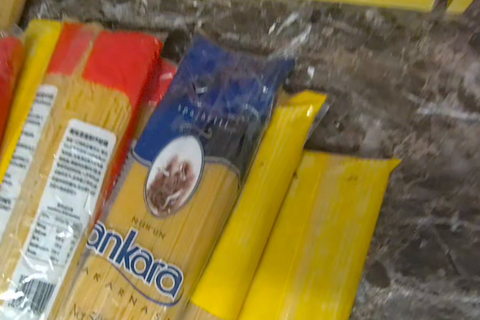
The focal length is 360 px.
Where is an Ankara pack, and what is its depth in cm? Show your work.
Pixel: (147, 238)
Edge pixels: (95, 222), (200, 274)
Size in the image = √((200 - 95)² + (274 - 222)²) = 117 px
True size ≈ 7.9 cm
Depth = focal length · true size / size in the image = 360 · 7.9 / 117 = 24.3 cm
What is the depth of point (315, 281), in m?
0.23
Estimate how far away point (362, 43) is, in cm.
29.1
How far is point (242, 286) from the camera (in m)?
0.24
